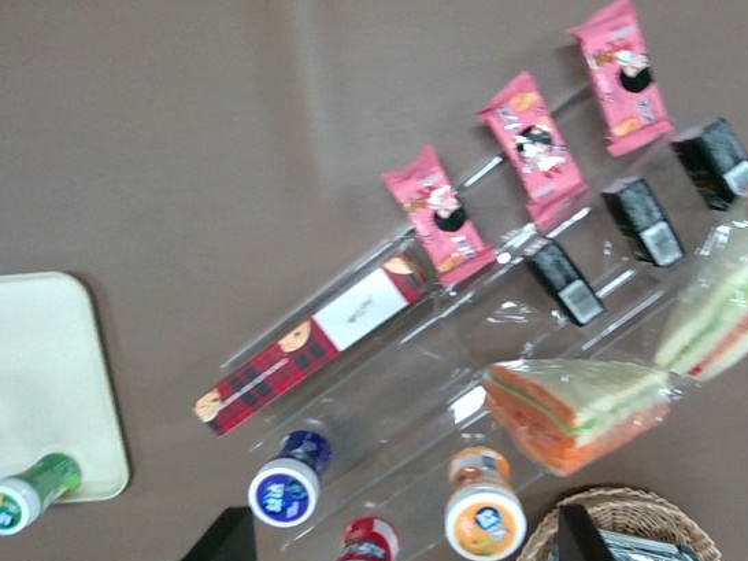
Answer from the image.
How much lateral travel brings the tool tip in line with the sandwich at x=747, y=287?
right: 20.2 cm

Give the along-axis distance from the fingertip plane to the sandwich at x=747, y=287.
18.9 cm

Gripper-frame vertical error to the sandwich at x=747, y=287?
up: 5.7 cm

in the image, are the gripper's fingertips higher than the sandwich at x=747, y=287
no

